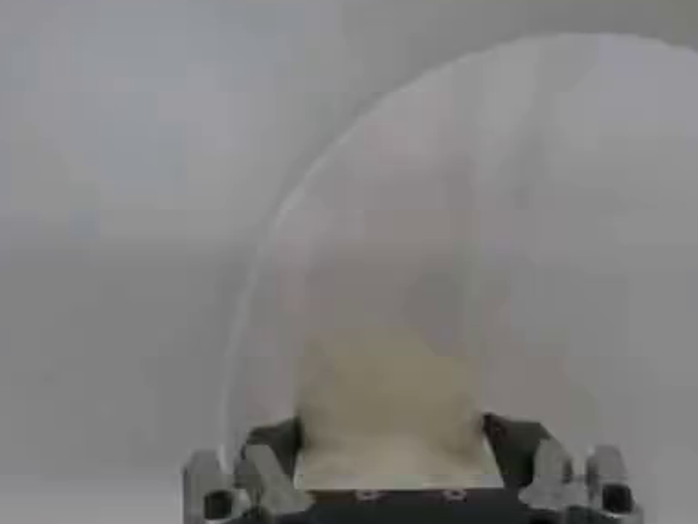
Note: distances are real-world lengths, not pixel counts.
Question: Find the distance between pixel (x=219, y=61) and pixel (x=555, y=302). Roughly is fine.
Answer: about 180 mm

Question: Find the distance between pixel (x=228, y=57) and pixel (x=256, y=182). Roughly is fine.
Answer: about 58 mm

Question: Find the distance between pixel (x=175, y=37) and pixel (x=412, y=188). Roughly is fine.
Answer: about 126 mm

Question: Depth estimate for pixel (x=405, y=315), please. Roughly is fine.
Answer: about 248 mm

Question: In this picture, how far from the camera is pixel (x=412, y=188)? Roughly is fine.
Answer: about 250 mm

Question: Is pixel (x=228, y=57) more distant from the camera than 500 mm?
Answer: no

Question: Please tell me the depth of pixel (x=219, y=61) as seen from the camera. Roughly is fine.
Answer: about 270 mm

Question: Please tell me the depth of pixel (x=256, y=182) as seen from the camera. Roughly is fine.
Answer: about 261 mm

